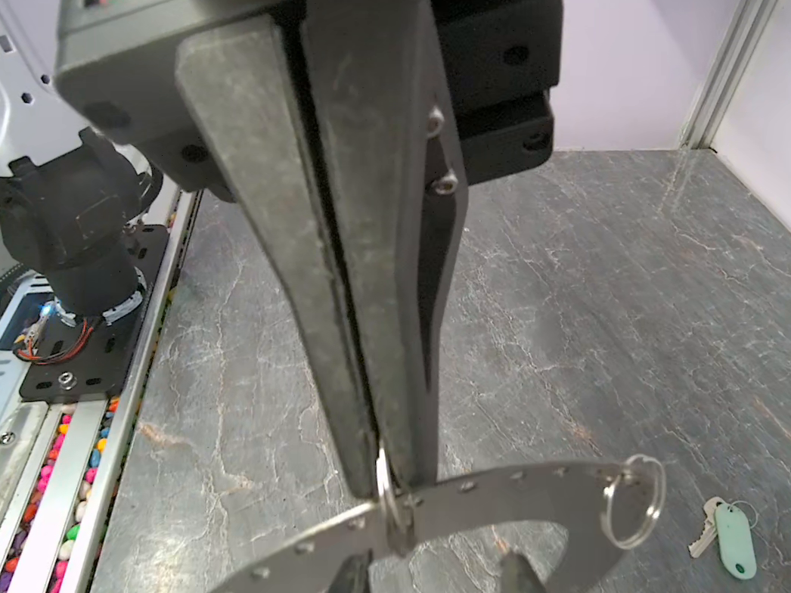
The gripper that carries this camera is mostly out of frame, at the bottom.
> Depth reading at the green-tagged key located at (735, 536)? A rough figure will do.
about 36 cm
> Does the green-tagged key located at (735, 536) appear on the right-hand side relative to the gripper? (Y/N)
Y
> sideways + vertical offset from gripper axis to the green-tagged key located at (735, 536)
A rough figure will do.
right by 21 cm; down by 21 cm
